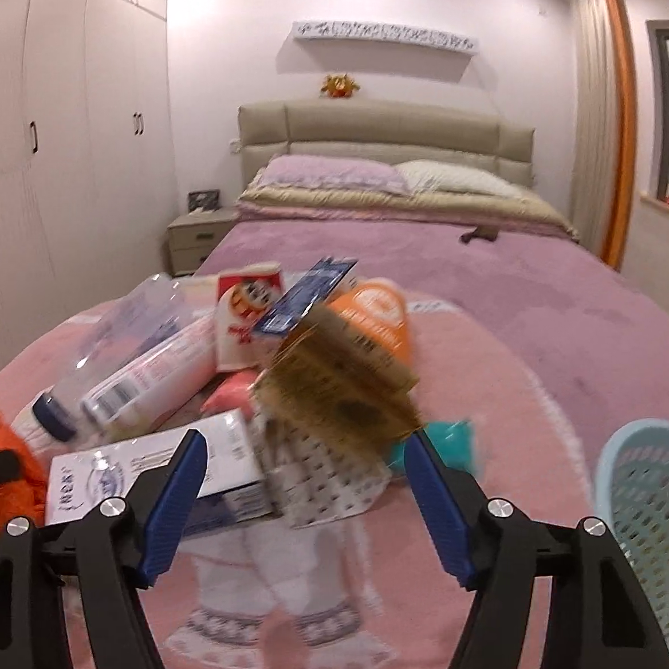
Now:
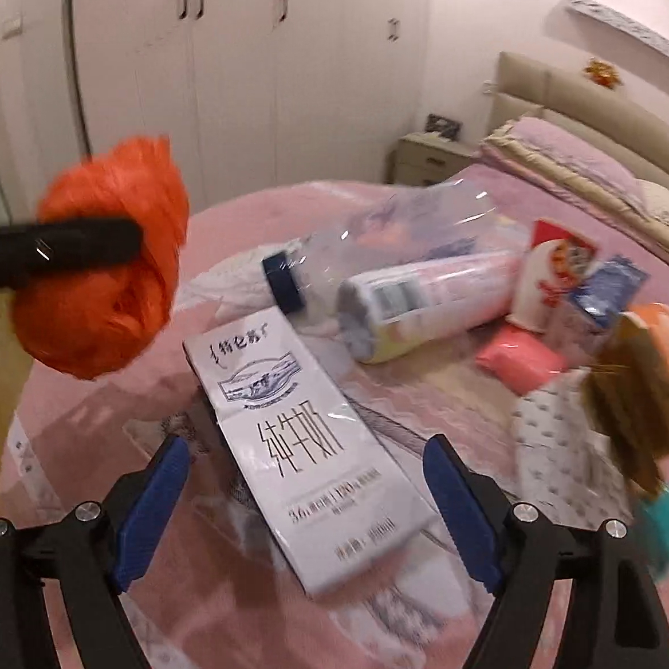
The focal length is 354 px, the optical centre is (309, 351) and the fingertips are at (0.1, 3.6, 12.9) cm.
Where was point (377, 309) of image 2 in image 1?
[102, 413]
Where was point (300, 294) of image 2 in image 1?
[65, 424]
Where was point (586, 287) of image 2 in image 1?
[273, 311]
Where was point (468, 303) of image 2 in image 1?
[175, 375]
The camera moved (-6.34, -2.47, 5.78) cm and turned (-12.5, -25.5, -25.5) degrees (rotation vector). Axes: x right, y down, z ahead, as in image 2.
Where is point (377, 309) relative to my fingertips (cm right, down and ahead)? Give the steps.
Same point in image 1: (102, 413)
Lens distortion: too large to triangulate
Depth by eye ≈ 17.0 cm
Right of the camera = (x - centre x) × depth / focal length = (377 - 309) × 17.0 / 354 = 3.3 cm
Down from the camera = (y - centre y) × depth / focal length = (309 - 351) × 17.0 / 354 = -2.0 cm
Offset = (right, down, depth) - fingertips = (3.3, -2.0, 17.0) - (0.1, 3.6, 12.9) = (3.2, -5.6, 4.1) cm
Between the fingers? no
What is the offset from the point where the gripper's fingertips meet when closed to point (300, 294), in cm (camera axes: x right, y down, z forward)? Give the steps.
Same point in image 1: (65, 424)
Lens distortion: too large to triangulate
Depth by eye ≈ 20.7 cm
Right of the camera = (x - centre x) × depth / focal length = (300 - 309) × 20.7 / 354 = -0.5 cm
Down from the camera = (y - centre y) × depth / focal length = (294 - 351) × 20.7 / 354 = -3.3 cm
Offset = (right, down, depth) - fingertips = (-0.5, -3.3, 20.7) - (0.1, 3.6, 12.9) = (-0.6, -6.9, 7.8) cm
Between the fingers? no
